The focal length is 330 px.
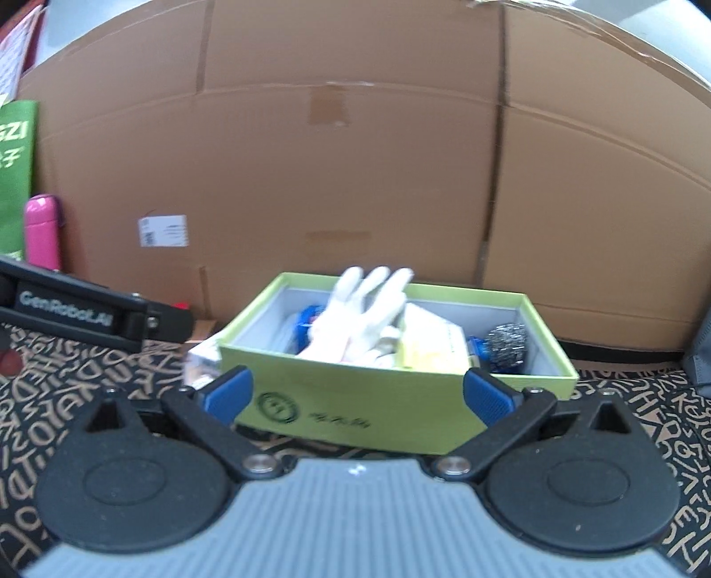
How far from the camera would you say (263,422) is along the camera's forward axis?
0.258 metres

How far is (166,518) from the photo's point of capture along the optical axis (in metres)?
0.036

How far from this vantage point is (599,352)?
365 mm

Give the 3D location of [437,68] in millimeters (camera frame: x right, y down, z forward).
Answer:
(86, -229, 283)

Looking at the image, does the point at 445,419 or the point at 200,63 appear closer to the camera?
the point at 445,419

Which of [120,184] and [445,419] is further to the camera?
[120,184]

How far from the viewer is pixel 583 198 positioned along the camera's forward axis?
30.4 cm

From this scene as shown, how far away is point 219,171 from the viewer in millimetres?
343

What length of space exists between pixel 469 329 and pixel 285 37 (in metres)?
0.391

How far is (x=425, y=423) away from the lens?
23.1 cm

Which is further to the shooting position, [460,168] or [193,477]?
[460,168]

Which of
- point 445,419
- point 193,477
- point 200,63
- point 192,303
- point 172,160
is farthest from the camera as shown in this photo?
point 192,303

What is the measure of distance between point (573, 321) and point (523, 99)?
0.910 feet

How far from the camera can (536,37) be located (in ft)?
0.805

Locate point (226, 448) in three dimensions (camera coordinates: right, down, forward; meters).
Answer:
(-0.027, 0.033, 0.060)

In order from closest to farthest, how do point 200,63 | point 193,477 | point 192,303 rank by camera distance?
point 193,477 < point 200,63 < point 192,303

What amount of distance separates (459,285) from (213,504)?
14.20 inches

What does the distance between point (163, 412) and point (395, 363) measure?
0.716ft

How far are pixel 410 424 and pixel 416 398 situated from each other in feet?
0.092

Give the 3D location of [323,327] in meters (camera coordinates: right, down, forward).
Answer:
(-0.029, 0.036, 0.309)

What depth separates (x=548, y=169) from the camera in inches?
11.83

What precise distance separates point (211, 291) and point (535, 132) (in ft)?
1.400

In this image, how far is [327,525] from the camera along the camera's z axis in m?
0.041
